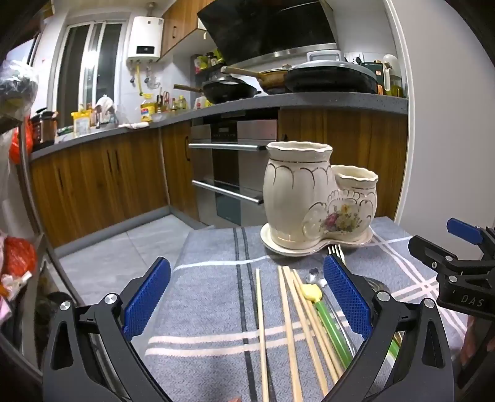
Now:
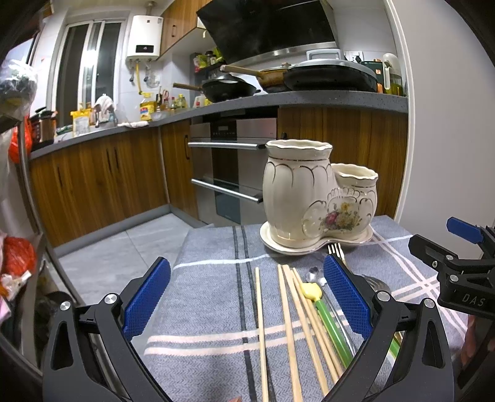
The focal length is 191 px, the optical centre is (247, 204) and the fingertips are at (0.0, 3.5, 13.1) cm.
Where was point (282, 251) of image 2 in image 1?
[283, 252]
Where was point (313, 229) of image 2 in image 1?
[314, 231]
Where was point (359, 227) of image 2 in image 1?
[359, 229]
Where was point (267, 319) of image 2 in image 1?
[267, 320]
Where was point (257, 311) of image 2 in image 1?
[258, 312]
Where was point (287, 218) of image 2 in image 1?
[287, 219]
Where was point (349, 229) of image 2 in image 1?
[349, 231]
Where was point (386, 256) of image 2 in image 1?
[386, 258]
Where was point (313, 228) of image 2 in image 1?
[313, 230]
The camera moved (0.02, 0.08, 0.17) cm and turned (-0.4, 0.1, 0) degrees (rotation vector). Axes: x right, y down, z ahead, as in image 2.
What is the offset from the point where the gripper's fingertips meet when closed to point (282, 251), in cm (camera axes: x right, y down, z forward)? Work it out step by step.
In image 1: (283, 252)
Lens distortion: small
Corrected for the turn = (283, 252) rotated by (0.4, -0.1, 0) degrees = (283, 251)
Parallax in x = 283 − 282 = 1 px, too small to triangulate
Depth ≈ 23.9 cm
Right of the camera ≈ 4.6 cm
Down from the camera ≈ 6.1 cm
From the fingertips = (right, down, depth) − fingertips = (4.6, 6.1, 23.9) − (0.0, 3.5, 13.1) = (4.6, 2.6, 10.8) cm
Would closing now pinch that exact spot? no
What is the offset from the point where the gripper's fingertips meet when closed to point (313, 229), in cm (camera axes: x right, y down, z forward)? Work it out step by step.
In image 1: (314, 231)
Lens distortion: small
Corrected for the turn = (314, 231) rotated by (0.4, -0.1, 0) degrees = (314, 230)
Parallax in x = 314 − 313 = 1 px, too small to triangulate
Depth ≈ 23.0 cm
Right of the camera ≈ 8.4 cm
Down from the camera ≈ 3.2 cm
From the fingertips = (right, down, depth) − fingertips = (8.4, 3.2, 23.0) − (0.0, 3.5, 13.1) = (8.4, -0.3, 9.9) cm
Would closing now pinch that exact spot? no
